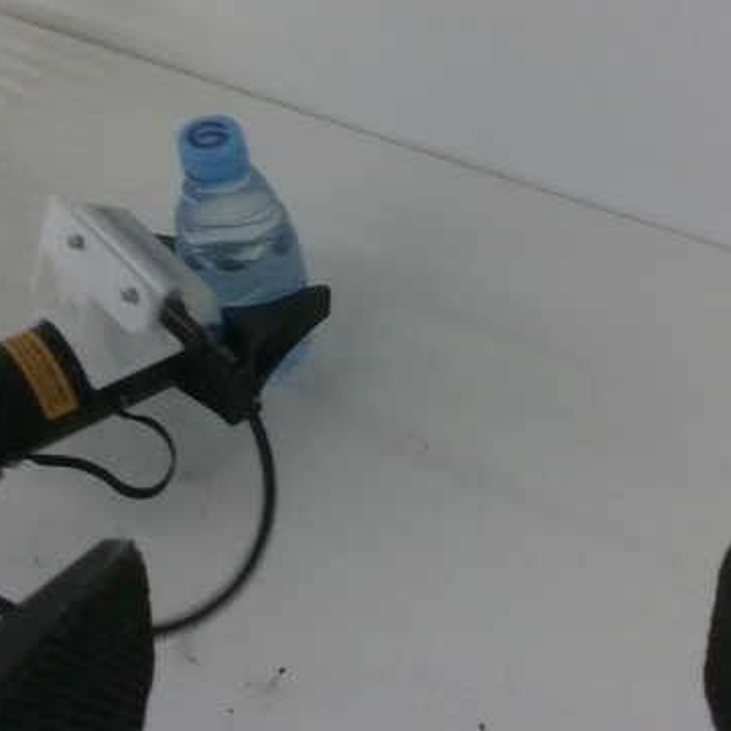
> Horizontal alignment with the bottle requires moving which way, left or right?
My answer: left.
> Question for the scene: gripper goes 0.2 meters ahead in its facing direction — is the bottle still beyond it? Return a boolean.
True
